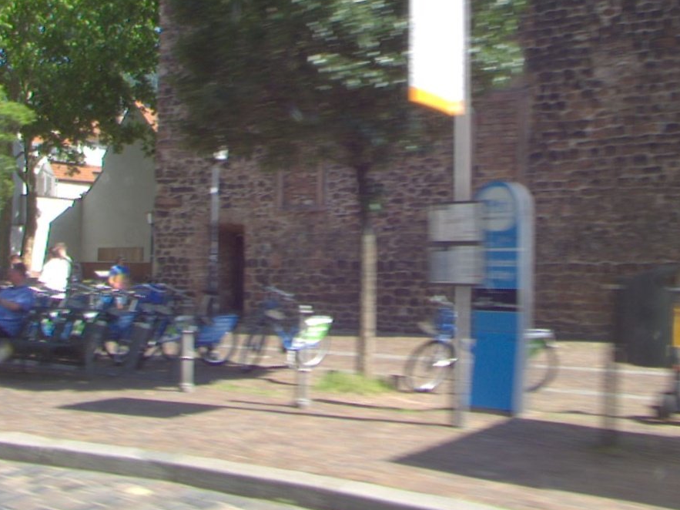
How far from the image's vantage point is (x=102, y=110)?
133 ft

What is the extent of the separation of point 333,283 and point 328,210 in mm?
1668

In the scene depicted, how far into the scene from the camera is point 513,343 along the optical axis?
681 centimetres

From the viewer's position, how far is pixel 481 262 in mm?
6004

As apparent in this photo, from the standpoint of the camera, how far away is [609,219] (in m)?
14.9

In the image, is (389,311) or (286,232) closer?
(389,311)

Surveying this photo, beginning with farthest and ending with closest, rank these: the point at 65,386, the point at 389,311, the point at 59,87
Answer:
1. the point at 59,87
2. the point at 389,311
3. the point at 65,386

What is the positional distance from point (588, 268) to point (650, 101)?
11.2 feet

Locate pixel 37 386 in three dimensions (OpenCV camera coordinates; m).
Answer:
(-3.20, 1.33, 8.22)

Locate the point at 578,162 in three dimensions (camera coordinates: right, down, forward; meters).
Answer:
(4.91, -1.83, 15.28)

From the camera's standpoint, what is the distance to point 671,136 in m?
14.5

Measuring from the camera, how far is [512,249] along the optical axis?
684cm

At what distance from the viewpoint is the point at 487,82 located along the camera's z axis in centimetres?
855

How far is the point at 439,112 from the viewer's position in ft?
19.5

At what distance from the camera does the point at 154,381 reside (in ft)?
28.4

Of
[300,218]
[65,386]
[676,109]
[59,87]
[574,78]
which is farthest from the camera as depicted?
[59,87]

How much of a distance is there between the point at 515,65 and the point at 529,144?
7268 millimetres

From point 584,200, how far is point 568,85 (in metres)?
2.32

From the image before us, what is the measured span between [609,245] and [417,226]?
4.22 meters

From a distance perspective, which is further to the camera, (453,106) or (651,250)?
(651,250)

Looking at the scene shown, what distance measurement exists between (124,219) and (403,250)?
4090cm

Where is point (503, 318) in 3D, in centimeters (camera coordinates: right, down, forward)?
(150, 56, 689)

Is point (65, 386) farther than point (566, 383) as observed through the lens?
No
